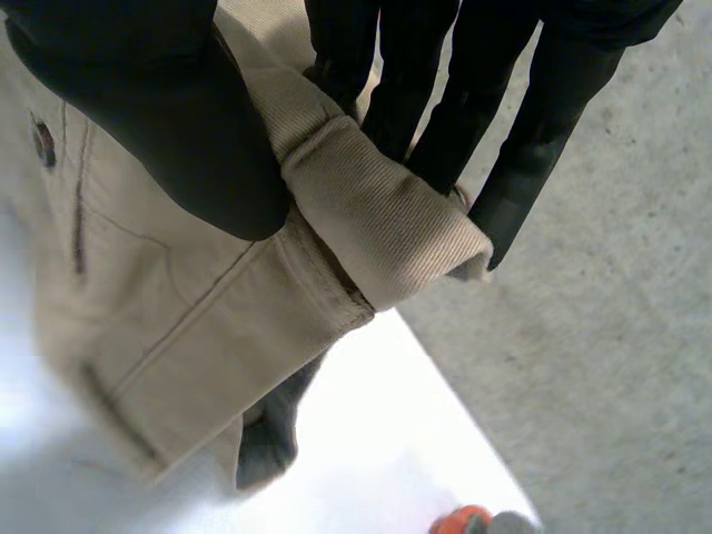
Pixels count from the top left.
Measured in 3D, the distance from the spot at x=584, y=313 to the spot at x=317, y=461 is 17 inches.
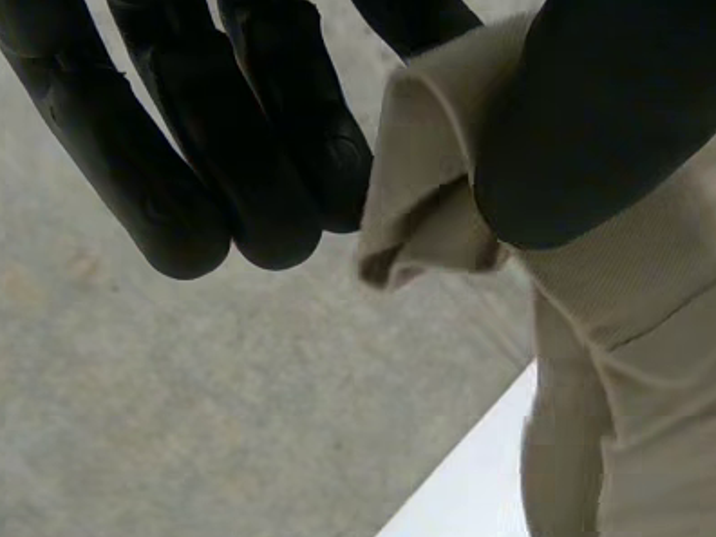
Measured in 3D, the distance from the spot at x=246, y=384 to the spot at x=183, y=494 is 5 inches.
